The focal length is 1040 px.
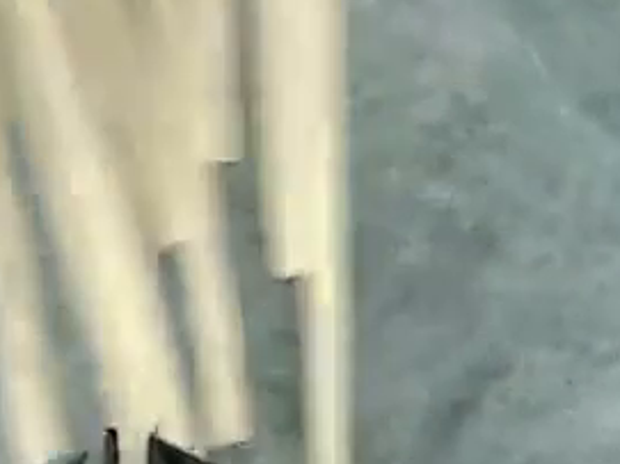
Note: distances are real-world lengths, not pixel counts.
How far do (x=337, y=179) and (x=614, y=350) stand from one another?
2.08 inches

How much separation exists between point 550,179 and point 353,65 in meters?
0.03

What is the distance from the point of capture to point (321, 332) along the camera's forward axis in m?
0.17

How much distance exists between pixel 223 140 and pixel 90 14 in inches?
1.05

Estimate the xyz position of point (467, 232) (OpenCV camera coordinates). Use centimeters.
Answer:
(2.4, 0.0, 16.2)

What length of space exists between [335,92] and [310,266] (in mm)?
28

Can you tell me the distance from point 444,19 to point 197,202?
4.5cm

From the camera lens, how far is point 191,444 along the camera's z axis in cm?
17.4

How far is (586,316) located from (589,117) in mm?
32

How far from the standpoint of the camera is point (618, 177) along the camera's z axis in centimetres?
16.1

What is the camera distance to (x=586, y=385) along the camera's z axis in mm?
171

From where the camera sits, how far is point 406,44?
15.3cm

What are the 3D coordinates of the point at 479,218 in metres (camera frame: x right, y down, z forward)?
(0.025, -0.002, 0.161)

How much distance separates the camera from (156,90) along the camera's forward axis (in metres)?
0.15

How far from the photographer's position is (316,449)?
0.17 m

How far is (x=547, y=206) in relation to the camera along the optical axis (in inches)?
6.36

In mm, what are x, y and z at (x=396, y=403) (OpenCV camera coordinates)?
(14, 28, 171)

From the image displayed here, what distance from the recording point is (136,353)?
0.556 feet
